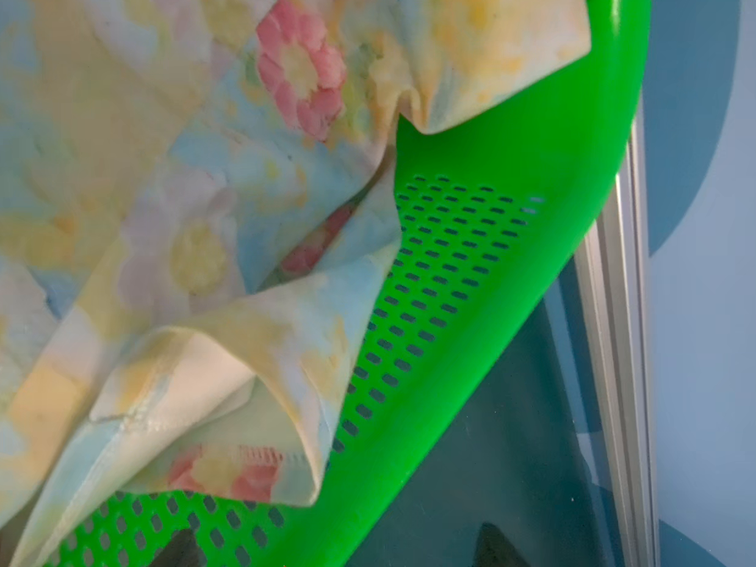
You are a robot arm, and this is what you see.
Which side of the image has the cloth at pixel column 82, row 106 in it, right or left?
left
Suppose the planner flips the frame vertically. Which side, left or right, holds the cloth at pixel column 82, row 106?
left
After flipping this image so left swaps with right, is the green perforated basket at pixel column 501, row 185 on the right or left?
left
